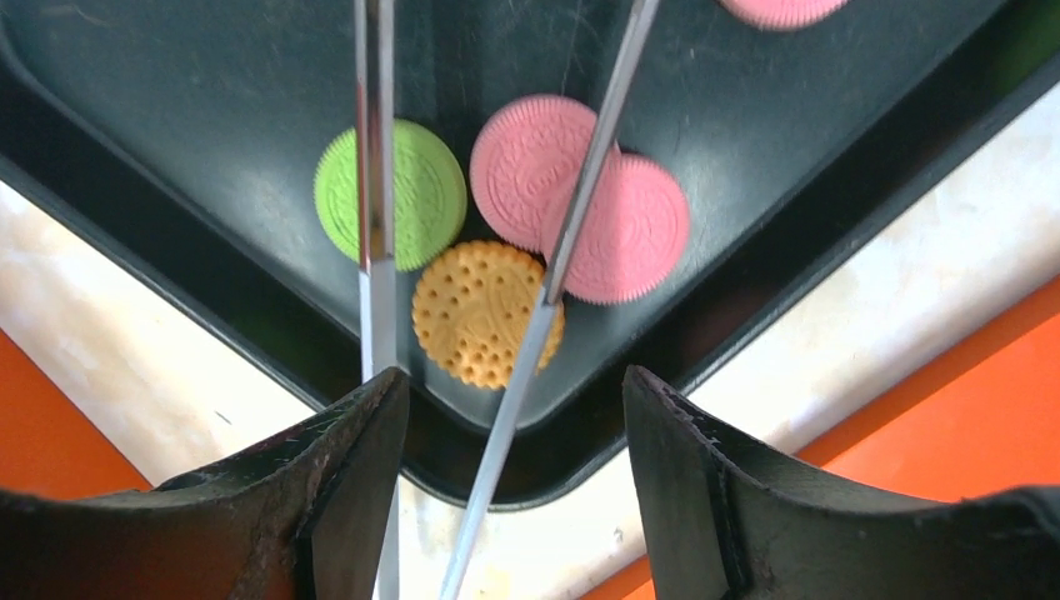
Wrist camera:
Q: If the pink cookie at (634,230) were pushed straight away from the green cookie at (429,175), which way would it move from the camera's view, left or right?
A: Right.
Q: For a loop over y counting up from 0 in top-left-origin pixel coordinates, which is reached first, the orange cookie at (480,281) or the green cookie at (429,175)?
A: The green cookie.
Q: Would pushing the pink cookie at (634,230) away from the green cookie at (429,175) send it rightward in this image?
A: Yes.
